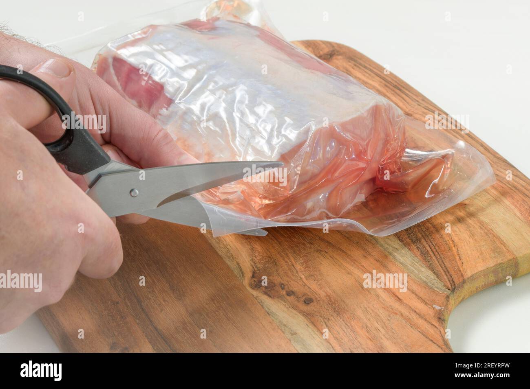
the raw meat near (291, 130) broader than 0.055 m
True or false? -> true
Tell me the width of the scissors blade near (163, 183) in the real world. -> Around 0.017 m, I'd say.
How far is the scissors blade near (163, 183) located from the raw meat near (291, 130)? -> They're about 0.090 m apart.
